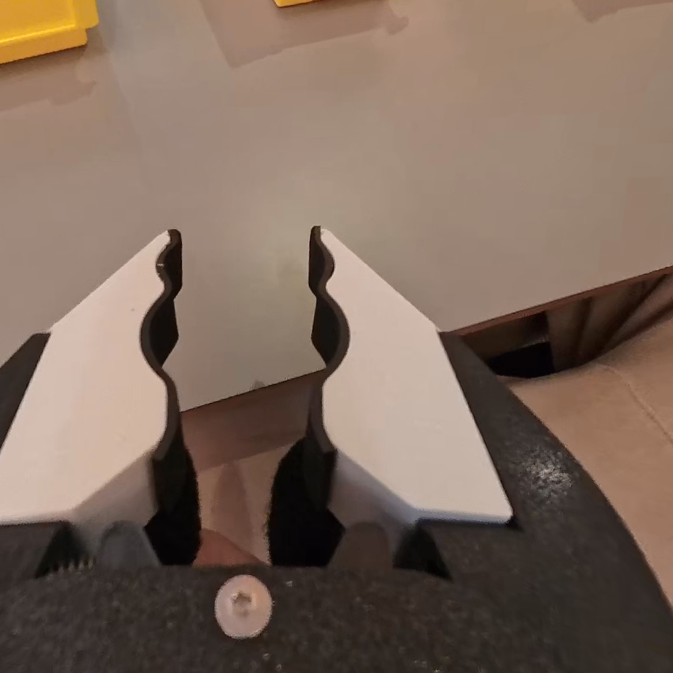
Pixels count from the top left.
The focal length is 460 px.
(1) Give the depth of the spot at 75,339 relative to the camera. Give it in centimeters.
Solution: About 8.5 centimeters from the camera.
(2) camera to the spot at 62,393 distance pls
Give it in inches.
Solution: Its depth is about 2.9 inches.
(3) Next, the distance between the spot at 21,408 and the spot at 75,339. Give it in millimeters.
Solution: roughly 18 millimeters
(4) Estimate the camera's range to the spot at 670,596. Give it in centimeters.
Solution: It's roughly 26.5 centimeters from the lens.
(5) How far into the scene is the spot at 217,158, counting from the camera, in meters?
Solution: The camera is 0.230 meters from the spot at 217,158.
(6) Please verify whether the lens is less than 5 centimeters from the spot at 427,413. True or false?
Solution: false
